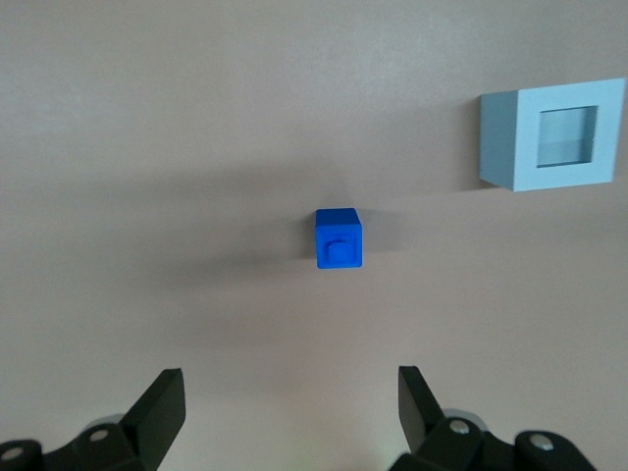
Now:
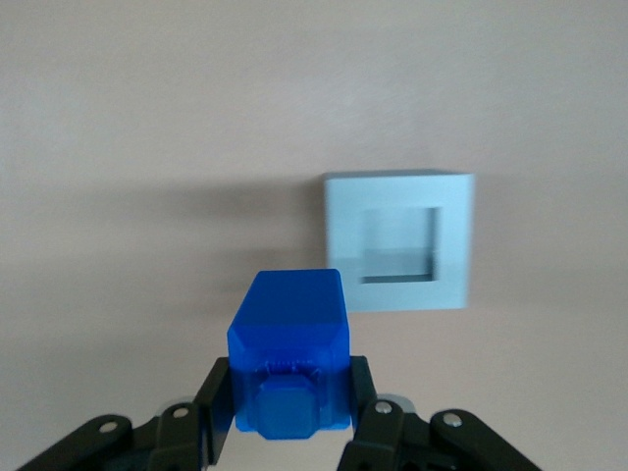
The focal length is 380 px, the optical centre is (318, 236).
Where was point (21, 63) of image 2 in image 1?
[248, 22]
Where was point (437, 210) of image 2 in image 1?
[595, 108]
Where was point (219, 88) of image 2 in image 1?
[401, 31]
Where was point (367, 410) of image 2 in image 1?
on the gripper
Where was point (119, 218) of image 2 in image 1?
[319, 142]
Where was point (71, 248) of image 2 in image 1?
[281, 169]
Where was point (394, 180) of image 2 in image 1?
[568, 86]
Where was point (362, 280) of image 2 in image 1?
[536, 166]
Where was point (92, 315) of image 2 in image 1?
[296, 222]
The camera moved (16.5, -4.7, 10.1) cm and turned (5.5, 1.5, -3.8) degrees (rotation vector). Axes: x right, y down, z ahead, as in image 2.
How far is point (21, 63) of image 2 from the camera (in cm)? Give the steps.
Match in image 1: (248, 22)
Lens distortion: small
Corrected for the turn = (248, 22) rotated by (-5.5, -1.5, 3.8) degrees = (254, 63)
Parallax in x = 254 − 21 = 233 px
Pixels from centre = 254 − 318 = -64 px
Depth = (focal length × move right − pixels from centre × move ahead) ÷ parallax = (380 × 16.5 − (-64) × 10.1) ÷ 233 = (6270 − (-646.4)) ÷ 233 = 6916.4 ÷ 233 = 29.7 cm
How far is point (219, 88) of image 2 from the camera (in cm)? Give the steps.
Match in image 1: (401, 31)
Lens distortion: small
Corrected for the turn = (401, 31) rotated by (-5.5, -1.5, 3.8) degrees = (399, 82)
Parallax in x = 399 − 219 = 180 px
Pixels from centre = 399 − 318 = 81 px
Depth = (focal length × move right − pixels from centre × move ahead) ÷ parallax = (380 × 16.5 − 81 × 10.1) ÷ 180 = (6270 − 818.1) ÷ 180 = 5451.9 ÷ 180 = 30.3 cm
